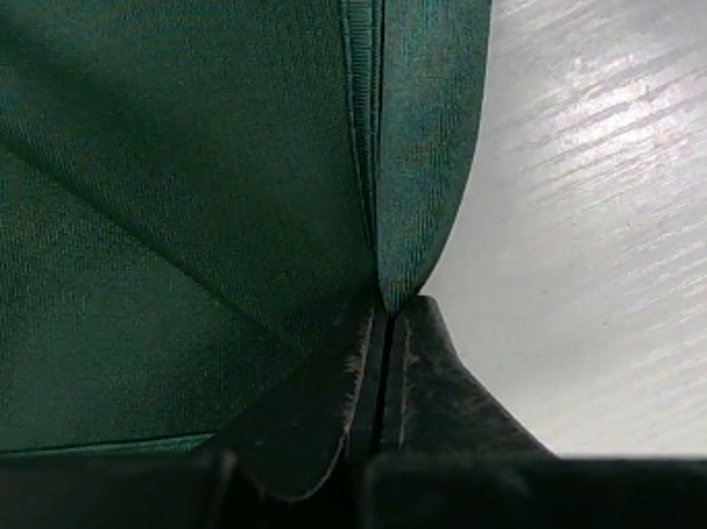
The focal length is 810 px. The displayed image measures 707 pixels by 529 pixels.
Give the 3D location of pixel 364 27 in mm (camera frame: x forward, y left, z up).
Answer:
(136, -2, 40)

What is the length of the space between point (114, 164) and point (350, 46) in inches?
1.84

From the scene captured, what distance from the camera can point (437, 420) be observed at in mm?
87

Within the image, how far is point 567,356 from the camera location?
162 mm

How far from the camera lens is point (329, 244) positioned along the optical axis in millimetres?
149

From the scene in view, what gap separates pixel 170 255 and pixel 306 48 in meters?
0.046

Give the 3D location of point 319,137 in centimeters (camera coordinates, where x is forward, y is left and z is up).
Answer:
(14.3, 0.6, 2.3)

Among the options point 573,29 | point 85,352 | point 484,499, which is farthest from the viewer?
point 85,352

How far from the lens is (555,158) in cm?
14.8

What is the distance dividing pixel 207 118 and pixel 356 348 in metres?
0.054

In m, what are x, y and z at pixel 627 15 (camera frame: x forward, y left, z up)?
(0.138, -0.049, 0.044)

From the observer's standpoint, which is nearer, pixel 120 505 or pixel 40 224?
pixel 120 505

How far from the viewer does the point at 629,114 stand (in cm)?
14.5

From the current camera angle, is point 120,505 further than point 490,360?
No

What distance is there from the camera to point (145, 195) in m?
0.148

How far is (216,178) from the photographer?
146 mm

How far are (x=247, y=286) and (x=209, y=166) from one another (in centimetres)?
2.3

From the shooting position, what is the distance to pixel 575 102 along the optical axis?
0.144 m

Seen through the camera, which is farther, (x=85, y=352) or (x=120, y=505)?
(x=85, y=352)

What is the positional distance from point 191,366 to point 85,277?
26 mm

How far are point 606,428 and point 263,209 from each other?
8.5 cm

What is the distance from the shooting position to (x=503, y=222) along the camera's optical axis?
0.152 meters

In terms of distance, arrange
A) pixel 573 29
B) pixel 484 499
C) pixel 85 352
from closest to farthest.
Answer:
pixel 484 499, pixel 573 29, pixel 85 352
